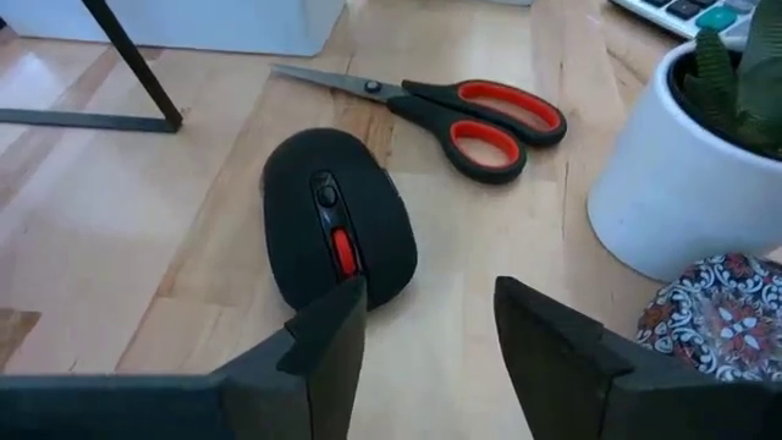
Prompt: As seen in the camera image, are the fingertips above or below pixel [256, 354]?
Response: above

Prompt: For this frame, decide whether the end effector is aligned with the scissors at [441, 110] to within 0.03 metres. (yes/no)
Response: no

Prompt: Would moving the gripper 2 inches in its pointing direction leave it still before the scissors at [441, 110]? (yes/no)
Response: yes

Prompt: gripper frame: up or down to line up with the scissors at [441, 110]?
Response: up

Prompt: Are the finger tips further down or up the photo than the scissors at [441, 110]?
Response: down

